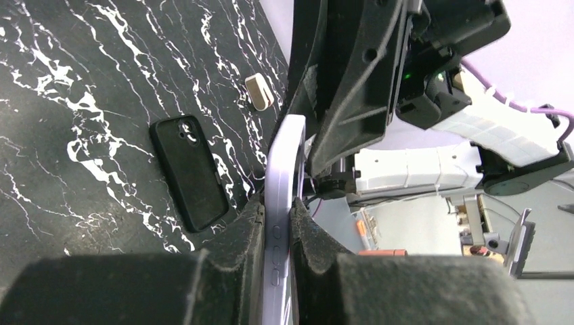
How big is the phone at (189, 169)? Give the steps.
Actual size ≈ 15.0 cm
Opposite edges: (171, 118), (209, 224)
Size in the image = √((209 - 171)² + (224 - 118)²) = 113 px
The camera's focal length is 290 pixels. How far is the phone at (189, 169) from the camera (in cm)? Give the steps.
Depth = focal length × actual size / size in the image = 290 × 15.0 / 113 = 38.5 cm
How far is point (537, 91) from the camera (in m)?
0.600
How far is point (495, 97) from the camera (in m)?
0.357
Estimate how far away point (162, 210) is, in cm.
34.7
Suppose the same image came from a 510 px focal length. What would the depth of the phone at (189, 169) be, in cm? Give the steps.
Depth = focal length × actual size / size in the image = 510 × 15.0 / 113 = 67.7 cm
